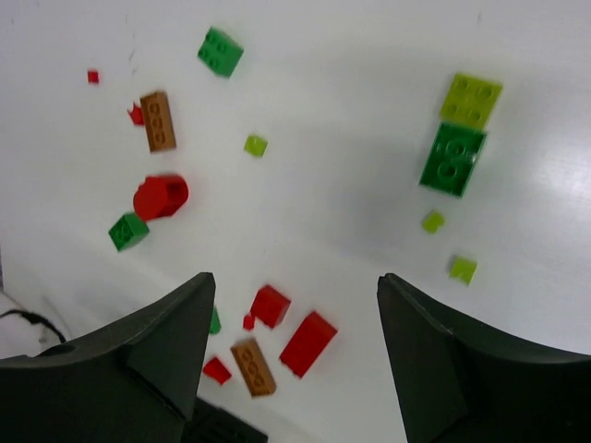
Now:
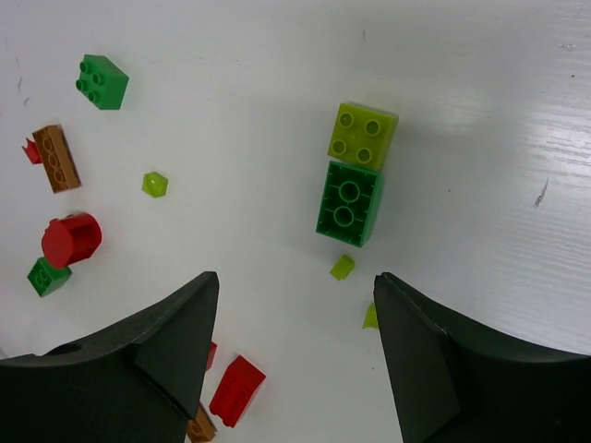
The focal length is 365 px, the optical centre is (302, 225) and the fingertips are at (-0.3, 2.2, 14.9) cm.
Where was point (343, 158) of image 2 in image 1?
[455, 118]
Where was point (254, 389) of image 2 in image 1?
[325, 343]
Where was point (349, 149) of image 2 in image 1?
[461, 110]
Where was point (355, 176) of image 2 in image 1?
[464, 136]
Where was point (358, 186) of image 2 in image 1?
[465, 144]
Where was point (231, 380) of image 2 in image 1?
[302, 335]
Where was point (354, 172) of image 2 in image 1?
[463, 131]
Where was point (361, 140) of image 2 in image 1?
[473, 103]
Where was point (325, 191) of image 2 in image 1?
[432, 149]
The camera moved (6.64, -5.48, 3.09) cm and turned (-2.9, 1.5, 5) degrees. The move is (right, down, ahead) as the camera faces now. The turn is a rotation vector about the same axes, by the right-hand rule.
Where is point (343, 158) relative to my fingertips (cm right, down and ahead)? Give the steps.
Same point in image 1: (455, 118)
Lens distortion: small
Without the rotation = (455, 118) rotated by (2.9, -1.5, -5) degrees = (436, 86)
Shift in x = 436 - 343 = 93 px
Pixels from centre = 436 - 302 = 134 px
Depth = (focal length * move right - pixels from centre * move ahead) / shift = (365 * 6.64 - 134 * 3.09) / 93 = (2423.6 - 414.06) / 93 = 2009.54 / 93 = 21.6 cm
Right of the camera = (x - centre x) * depth / focal length = (343 - 302) * 21.6 / 365 = 2.4 cm
Down from the camera = (y - centre y) * depth / focal length = (158 - 225) * 21.6 / 365 = -4.0 cm
From the fingertips = (right, down, depth) - fingertips = (2.4, -4.0, 21.6) - (-0.3, 2.2, 14.9) = (2.7, -6.2, 6.7) cm
Between the fingers? no
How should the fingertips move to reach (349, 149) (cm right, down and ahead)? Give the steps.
Same point in image 1: (461, 110)
Lens distortion: small
Without the rotation = (461, 110) rotated by (2.9, -1.5, -5) degrees = (441, 78)
Shift in x = 441 - 349 = 92 px
Pixels from centre = 441 - 302 = 139 px
Depth = (focal length * move right - pixels from centre * move ahead) / shift = (365 * 6.64 - 139 * 3.09) / 92 = (2423.6 - 429.51) / 92 = 1994.09 / 92 = 21.7 cm
Right of the camera = (x - centre x) * depth / focal length = (349 - 302) * 21.7 / 365 = 2.8 cm
Down from the camera = (y - centre y) * depth / focal length = (149 - 225) * 21.7 / 365 = -4.5 cm
From the fingertips = (right, down, depth) - fingertips = (2.8, -4.5, 21.7) - (-0.3, 2.2, 14.9) = (3.1, -6.7, 6.8) cm
Between the fingers? no
